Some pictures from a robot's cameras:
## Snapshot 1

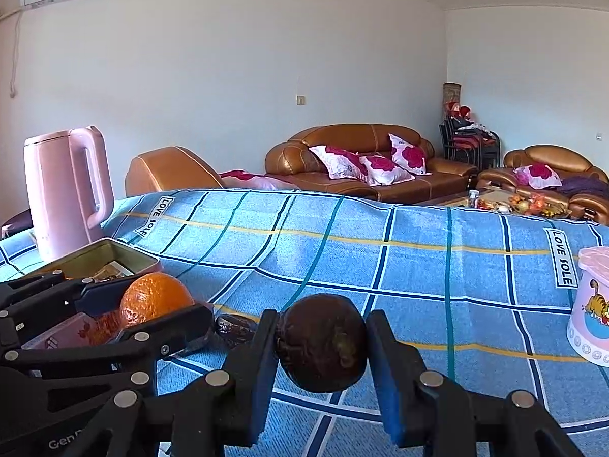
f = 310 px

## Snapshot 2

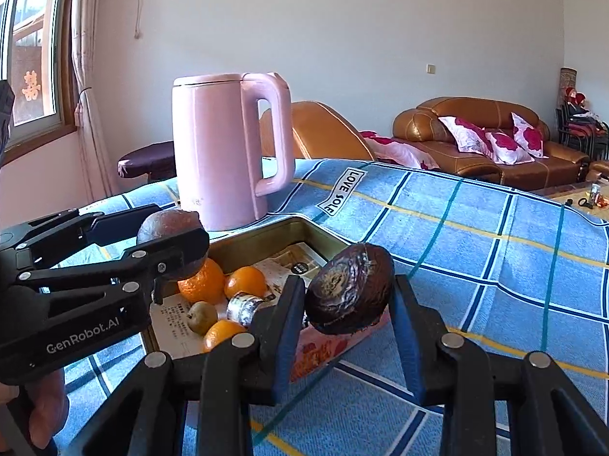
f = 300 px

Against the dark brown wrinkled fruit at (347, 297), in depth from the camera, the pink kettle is farther.
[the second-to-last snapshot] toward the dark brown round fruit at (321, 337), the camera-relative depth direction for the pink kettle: closer
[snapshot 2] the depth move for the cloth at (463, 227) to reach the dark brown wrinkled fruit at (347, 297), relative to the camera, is closer
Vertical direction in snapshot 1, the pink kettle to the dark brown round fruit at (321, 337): down.
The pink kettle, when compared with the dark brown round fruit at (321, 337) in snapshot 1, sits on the left.
